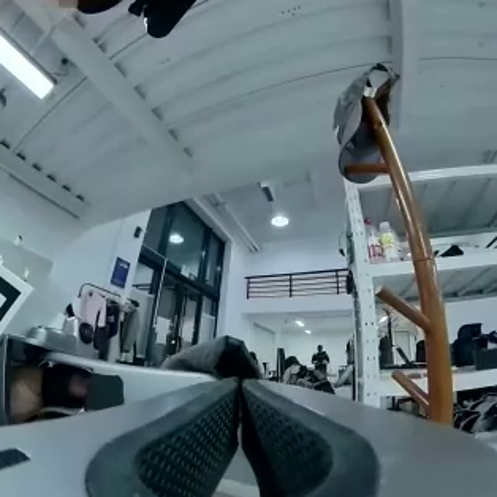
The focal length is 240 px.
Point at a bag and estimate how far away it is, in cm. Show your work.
Position in the image: (211, 360)
Edge pixels: (175, 354), (256, 358)
Span in pixels = sqrt((256 - 175)^2 + (358 - 354)^2) = 81 px
Physical span: about 5.4 cm
Depth = focal length * physical span / span in pixels = 240 * 5.4 / 81 = 16.0 cm
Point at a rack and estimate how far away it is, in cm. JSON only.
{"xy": [429, 292], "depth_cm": 27.3}
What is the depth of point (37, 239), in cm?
238.9
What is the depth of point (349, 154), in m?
0.423
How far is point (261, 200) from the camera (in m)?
5.491
